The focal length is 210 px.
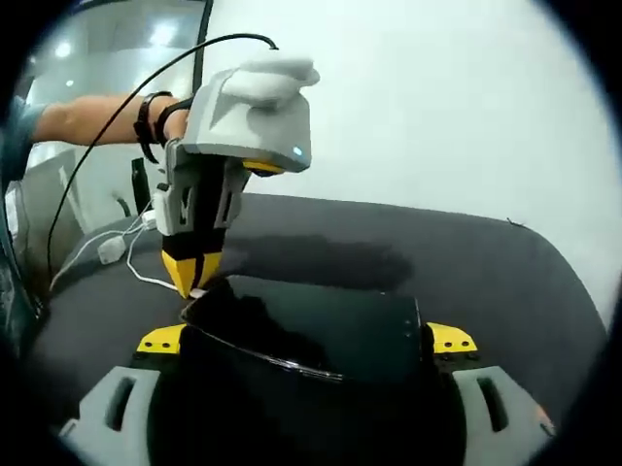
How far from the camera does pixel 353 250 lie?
0.236 metres

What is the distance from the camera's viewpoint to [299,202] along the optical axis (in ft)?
1.751

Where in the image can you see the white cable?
[146,279]

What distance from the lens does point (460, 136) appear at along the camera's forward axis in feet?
1.004

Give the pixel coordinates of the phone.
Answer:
(311, 325)

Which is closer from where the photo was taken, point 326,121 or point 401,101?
point 401,101

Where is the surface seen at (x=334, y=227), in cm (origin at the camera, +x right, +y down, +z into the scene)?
(3.9, -0.8, 32.2)

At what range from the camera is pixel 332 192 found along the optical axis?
55.0 cm

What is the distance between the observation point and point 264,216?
0.412m

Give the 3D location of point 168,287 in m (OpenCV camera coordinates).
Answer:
(-0.146, 0.057, 0.170)

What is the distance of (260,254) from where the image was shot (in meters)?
0.238

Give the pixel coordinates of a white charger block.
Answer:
(112, 250)

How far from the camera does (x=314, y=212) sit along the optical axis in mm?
427

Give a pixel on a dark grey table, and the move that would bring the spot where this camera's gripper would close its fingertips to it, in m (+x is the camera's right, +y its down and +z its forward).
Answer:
(437, 262), offset (0.128, -0.022, 0.063)

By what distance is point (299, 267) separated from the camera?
206mm

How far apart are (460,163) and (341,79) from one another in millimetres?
356

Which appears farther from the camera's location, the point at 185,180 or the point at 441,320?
the point at 185,180

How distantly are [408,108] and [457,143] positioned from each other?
13.1 centimetres

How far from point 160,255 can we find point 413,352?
1.035 ft

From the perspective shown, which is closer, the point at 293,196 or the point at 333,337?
the point at 333,337

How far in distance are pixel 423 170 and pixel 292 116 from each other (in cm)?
38.9
